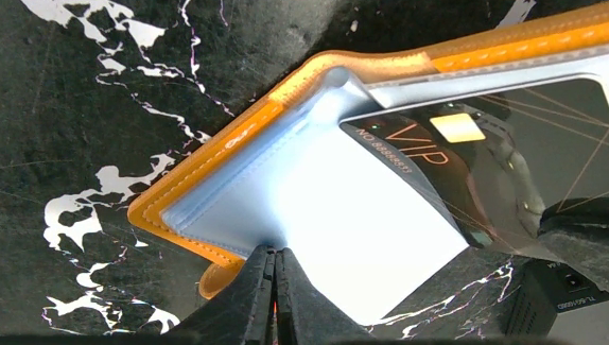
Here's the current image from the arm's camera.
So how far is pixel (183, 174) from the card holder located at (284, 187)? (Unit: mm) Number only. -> 27
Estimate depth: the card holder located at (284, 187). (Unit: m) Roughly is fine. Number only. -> 0.12
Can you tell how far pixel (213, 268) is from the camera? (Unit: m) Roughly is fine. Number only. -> 0.16
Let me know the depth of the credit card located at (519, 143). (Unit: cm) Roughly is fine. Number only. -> 10
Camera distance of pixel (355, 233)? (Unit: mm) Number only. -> 146
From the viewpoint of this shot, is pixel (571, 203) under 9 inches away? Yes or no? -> Yes.
